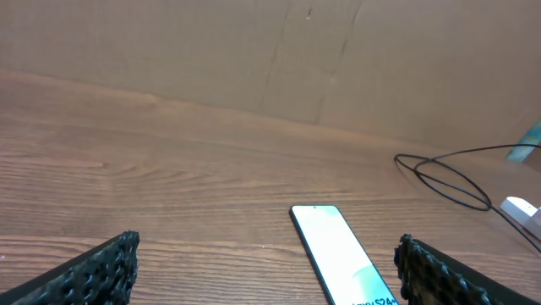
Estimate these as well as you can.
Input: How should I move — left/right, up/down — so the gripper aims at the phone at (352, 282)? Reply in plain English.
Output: 0.087 metres right and 0.179 metres down to line up with the phone at (352, 282).
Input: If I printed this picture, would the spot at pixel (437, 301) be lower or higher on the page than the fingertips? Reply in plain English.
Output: The spot at pixel (437, 301) is lower in the picture.
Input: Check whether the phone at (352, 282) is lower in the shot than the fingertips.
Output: Yes.
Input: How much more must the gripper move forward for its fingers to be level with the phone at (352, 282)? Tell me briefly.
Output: Still 0.130 metres.
